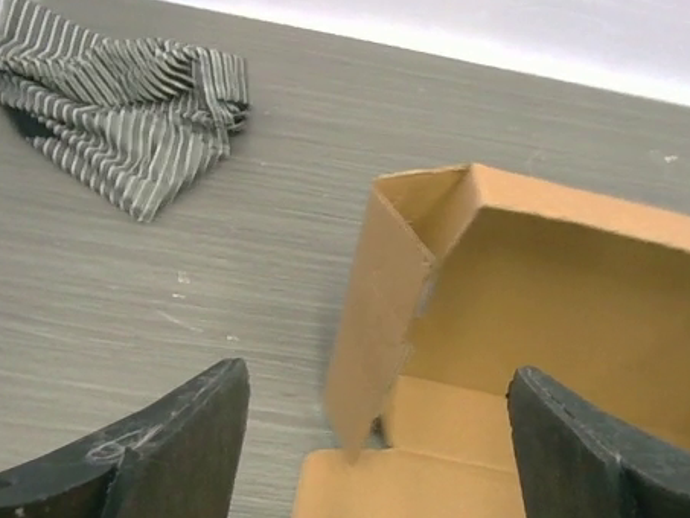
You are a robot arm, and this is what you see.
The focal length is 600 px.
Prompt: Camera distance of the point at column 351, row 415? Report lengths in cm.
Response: ~37.1 cm

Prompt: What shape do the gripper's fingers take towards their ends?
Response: They taper towards blunt tips.

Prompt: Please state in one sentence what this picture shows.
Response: The picture shows an open brown cardboard box and a crumpled striped cloth on a grey surface, with two dark gripper fingers in the foreground.

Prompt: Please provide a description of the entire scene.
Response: A grey, streaked surface holds an open brown cardboard box on the right and a crumpled dark and light striped cloth at the upper left. Two dark gripper fingers extend into view from the lower corners. A bright white area is visible along the top edge.

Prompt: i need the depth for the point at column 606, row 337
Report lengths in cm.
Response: ~38.9 cm

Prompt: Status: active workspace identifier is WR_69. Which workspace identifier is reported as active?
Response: WR_69

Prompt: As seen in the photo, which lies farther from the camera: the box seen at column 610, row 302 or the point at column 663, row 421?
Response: the point at column 663, row 421

